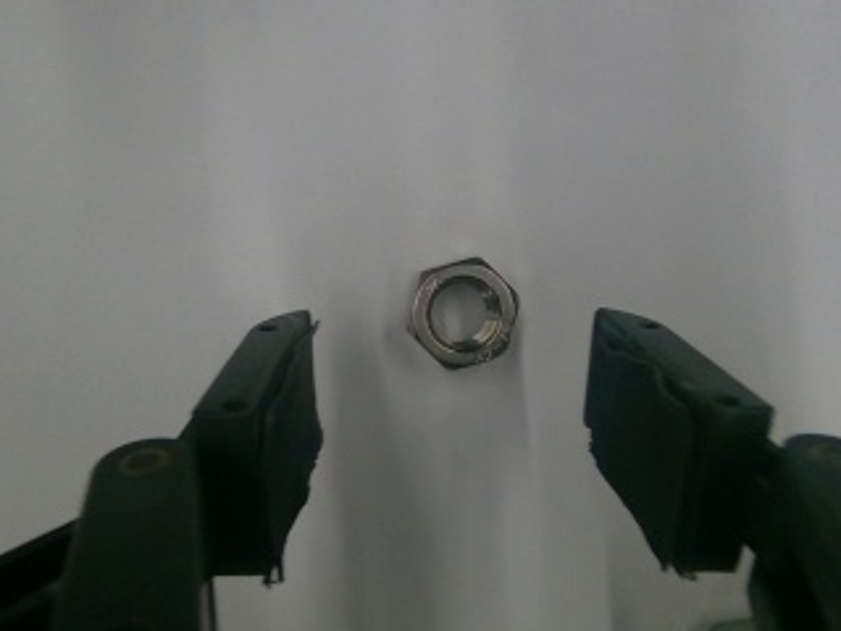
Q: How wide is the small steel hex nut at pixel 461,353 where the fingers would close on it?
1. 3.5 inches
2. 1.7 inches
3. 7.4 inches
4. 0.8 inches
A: 4
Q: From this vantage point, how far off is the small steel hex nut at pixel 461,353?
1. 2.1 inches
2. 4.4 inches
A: 2
